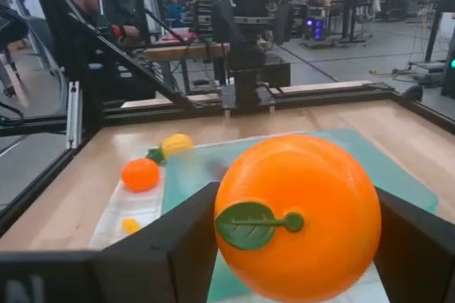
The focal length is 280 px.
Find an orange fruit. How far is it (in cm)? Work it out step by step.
Pixel: (299, 261)
Endpoints: (214, 219), (379, 219)
Span in the image = 379 - 214 = 165 px
Actual span ≈ 4.4 cm
Depth = focal length * actual span / span in the image = 280 * 4.4 / 165 = 7.5 cm
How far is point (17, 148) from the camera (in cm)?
267.4
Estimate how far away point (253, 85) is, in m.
0.659
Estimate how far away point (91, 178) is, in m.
0.457
